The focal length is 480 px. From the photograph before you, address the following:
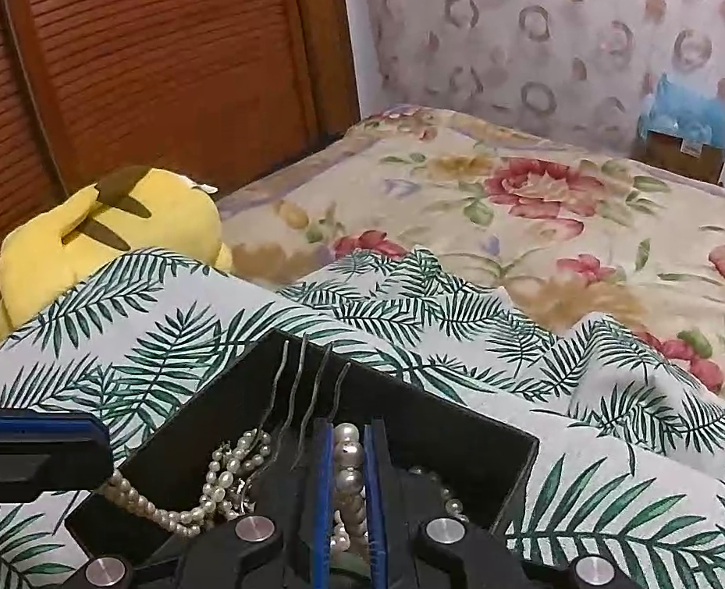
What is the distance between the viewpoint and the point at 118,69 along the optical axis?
2.571ft

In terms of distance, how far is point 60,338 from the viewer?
0.327 meters

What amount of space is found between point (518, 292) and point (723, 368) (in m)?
0.344

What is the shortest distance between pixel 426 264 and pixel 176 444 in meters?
0.581

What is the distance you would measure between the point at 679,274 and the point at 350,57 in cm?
177.4

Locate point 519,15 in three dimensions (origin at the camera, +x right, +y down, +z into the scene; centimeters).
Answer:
(62.7, -111.5, 161.0)

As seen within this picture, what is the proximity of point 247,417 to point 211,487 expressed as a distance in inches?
1.42

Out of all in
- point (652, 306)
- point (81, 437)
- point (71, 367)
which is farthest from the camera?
point (652, 306)

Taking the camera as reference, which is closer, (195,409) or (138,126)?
(195,409)

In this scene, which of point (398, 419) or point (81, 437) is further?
point (398, 419)

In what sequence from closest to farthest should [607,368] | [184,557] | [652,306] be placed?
[184,557]
[607,368]
[652,306]

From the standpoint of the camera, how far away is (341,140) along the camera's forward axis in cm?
126.4

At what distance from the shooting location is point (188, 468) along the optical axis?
0.187m

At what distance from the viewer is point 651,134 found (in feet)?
4.662

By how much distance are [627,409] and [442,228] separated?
1.758 ft

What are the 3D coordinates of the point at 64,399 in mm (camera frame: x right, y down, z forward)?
(-199, 69, 272)

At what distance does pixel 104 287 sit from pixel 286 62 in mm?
988

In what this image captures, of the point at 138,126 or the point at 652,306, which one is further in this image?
the point at 138,126

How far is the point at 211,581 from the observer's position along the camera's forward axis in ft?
0.207

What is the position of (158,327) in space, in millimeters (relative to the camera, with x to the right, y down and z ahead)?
(-144, 22, 318)

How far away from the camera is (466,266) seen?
78.9cm

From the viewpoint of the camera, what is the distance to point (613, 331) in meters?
0.535

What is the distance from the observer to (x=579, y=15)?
147.7 centimetres
